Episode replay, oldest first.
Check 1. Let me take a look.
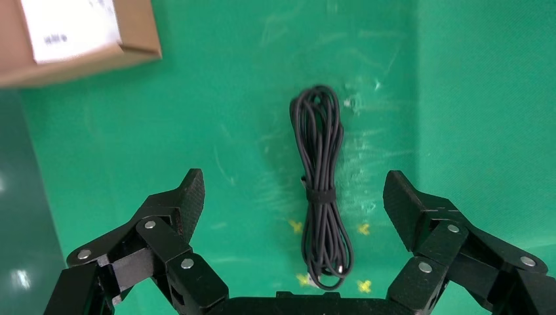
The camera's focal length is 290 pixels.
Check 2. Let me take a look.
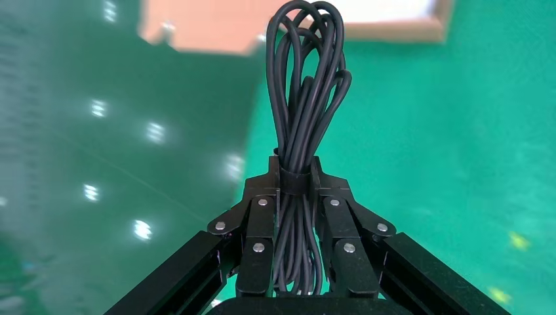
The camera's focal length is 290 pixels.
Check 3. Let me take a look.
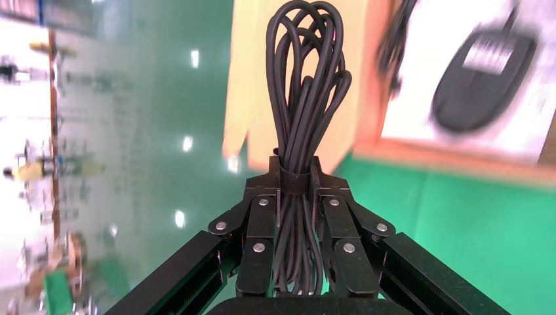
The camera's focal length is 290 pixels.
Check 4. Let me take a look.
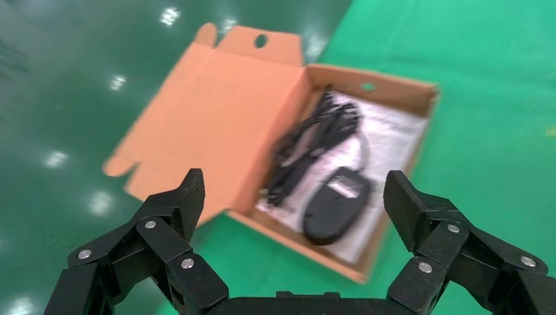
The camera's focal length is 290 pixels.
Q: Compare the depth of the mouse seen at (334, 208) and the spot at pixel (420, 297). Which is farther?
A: The mouse seen at (334, 208) is further.
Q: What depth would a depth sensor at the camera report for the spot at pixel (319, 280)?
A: I'd say 33.1 centimetres.
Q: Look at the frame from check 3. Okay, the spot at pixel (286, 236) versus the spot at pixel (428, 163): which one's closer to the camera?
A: The spot at pixel (286, 236), by the look of it.
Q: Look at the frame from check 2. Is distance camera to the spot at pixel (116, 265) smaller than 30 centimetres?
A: nope
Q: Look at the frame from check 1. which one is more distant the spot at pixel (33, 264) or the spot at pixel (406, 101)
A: The spot at pixel (33, 264) is the farther one.
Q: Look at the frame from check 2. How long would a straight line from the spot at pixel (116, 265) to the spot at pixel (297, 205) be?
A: Straight line: 67.0 centimetres.
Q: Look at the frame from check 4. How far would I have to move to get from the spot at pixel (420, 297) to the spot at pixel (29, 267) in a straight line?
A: 65.6 centimetres or so.
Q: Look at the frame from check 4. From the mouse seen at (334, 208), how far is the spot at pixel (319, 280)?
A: I'd say 8.5 centimetres.
